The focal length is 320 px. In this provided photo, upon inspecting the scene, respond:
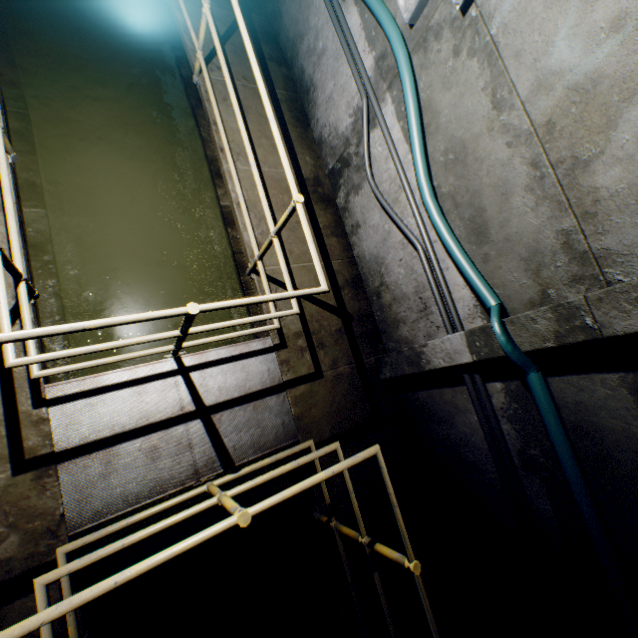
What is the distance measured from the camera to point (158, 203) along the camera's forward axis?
4121mm

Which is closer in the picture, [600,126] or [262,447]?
[600,126]

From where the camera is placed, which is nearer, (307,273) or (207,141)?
(307,273)

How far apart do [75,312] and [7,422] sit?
1492 millimetres

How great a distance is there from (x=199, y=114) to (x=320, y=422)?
14.5 feet

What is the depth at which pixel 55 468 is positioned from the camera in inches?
87.7

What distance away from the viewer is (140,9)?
185 inches

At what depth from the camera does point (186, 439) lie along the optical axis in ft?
8.73

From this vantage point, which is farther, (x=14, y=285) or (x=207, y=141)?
(x=207, y=141)

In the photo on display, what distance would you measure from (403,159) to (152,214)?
309cm

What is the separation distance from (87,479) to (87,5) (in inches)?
243

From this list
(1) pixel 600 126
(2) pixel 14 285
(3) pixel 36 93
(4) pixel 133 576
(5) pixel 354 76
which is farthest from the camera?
(3) pixel 36 93

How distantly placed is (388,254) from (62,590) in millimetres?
3803

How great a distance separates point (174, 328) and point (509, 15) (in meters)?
4.00

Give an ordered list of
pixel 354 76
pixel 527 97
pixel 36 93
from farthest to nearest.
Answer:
pixel 36 93
pixel 354 76
pixel 527 97

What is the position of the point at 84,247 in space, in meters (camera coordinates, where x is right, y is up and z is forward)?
(-2.64, 0.80, 3.59)

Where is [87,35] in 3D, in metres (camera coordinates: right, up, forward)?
(-3.15, 3.86, 4.34)

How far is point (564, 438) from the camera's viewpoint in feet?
7.33

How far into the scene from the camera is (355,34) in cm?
341

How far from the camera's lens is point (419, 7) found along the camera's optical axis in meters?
2.63

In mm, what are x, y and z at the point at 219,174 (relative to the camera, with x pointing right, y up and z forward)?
(-1346, 1954, 4328)

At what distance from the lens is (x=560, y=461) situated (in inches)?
88.8

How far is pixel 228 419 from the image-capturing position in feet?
9.37
